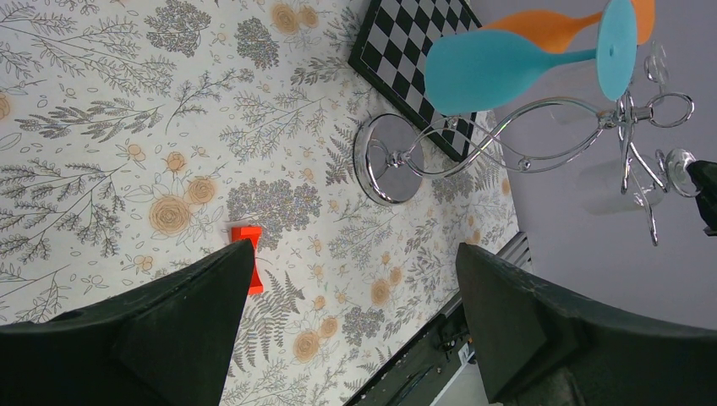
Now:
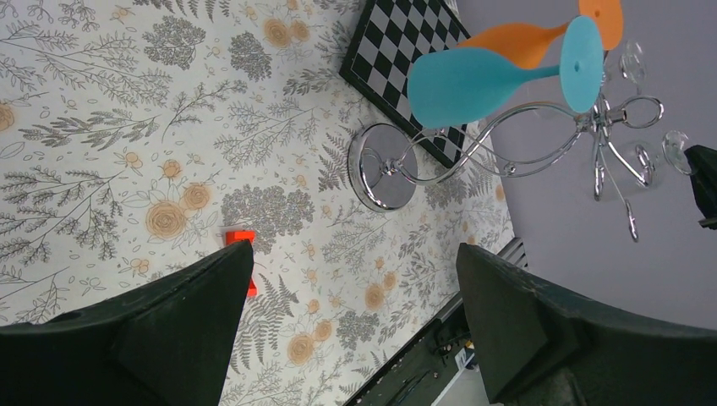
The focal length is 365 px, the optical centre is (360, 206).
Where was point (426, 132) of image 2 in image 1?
[435, 125]
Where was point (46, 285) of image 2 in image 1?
[46, 283]
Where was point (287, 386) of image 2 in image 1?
[293, 383]
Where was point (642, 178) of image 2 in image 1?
[661, 183]
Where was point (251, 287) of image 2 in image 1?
[254, 284]
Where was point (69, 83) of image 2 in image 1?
[68, 70]
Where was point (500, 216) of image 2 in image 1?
[506, 211]
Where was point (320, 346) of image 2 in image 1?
[325, 343]
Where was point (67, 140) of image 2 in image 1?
[66, 131]
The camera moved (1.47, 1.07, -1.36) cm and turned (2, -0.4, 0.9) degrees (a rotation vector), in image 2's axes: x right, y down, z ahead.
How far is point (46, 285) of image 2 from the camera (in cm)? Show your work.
In image 1: (46, 283)
Lens distortion: small
Without the rotation = (46, 283) rotated by (-2, 0.4, -0.9) degrees = (49, 301)
Disparity in y = 301 - 285 = 16 px
Pixels from centre = 301 - 206 = 95 px
Depth = (focal length * move down - pixels from centre * move ahead) / disparity = (365 * 1.07 - 95 * (-1.36)) / 16 = (390.55 - (-129.2)) / 16 = 519.75 / 16 = 32.5 cm
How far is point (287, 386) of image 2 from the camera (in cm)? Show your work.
In image 1: (293, 383)
Lens distortion: small
Without the rotation = (293, 383) rotated by (-2, 0.4, -0.9) degrees = (297, 400)
Disparity in y = 400 - 386 = 14 px
Pixels from centre = 400 - 206 = 194 px
Depth = (focal length * move down - pixels from centre * move ahead) / disparity = (365 * 1.07 - 194 * (-1.36)) / 14 = (390.55 - (-263.84)) / 14 = 654.39 / 14 = 46.7 cm
